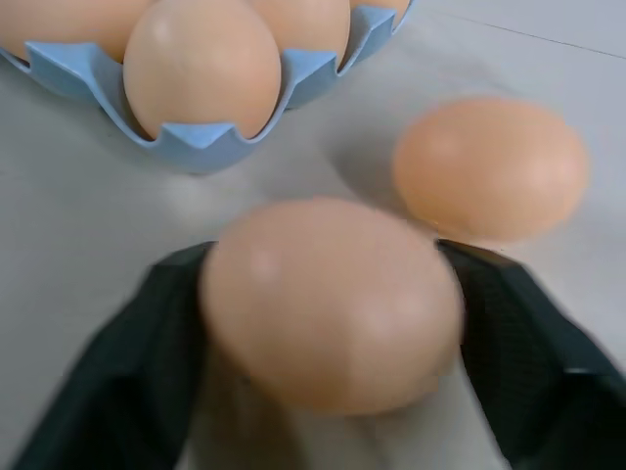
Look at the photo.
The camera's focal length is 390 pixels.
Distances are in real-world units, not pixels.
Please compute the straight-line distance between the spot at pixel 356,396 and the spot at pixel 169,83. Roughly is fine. 9 centimeters
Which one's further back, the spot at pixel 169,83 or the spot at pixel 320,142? the spot at pixel 320,142
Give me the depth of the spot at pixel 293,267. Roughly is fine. 7 centimeters
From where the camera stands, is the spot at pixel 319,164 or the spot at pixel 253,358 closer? the spot at pixel 253,358
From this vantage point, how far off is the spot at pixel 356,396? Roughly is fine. 6 centimeters
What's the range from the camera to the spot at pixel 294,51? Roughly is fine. 12 centimeters
